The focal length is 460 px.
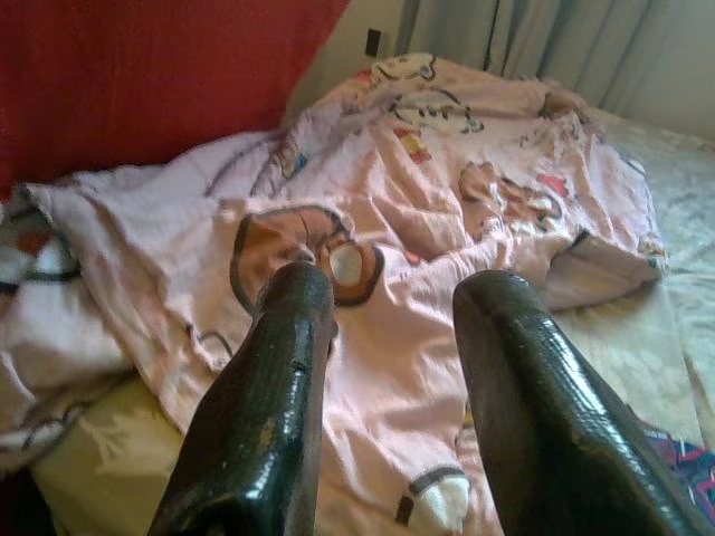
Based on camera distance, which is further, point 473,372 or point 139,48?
point 139,48

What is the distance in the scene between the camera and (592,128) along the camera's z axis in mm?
1057

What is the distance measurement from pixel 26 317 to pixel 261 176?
35.9cm

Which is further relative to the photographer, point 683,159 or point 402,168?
point 683,159

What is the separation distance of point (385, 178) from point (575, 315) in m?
0.351

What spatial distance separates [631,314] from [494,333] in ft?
2.153

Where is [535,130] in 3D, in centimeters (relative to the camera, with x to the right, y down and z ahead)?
(40.7, -31.3, 102.1)

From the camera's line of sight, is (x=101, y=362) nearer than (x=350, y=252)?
Yes

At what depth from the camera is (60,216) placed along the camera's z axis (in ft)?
1.314

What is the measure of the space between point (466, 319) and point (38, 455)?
416mm

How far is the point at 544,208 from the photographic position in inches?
30.27

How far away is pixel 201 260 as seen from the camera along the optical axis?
1.450ft

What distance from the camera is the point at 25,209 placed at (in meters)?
0.414

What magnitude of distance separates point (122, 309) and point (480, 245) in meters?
0.398

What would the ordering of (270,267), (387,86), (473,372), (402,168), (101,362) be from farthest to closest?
(387,86), (402,168), (270,267), (101,362), (473,372)

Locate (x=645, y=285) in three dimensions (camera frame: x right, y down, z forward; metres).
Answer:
(0.441, 0.027, 0.682)

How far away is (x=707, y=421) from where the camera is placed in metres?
0.500

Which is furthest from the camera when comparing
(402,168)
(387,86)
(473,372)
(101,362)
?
(387,86)

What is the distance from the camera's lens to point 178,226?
17.75 inches

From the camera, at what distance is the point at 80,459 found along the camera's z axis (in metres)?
0.370

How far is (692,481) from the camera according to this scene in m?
0.430

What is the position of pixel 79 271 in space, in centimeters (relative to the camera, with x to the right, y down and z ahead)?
(-24.4, 0.4, 39.8)

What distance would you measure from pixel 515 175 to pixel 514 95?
356 millimetres
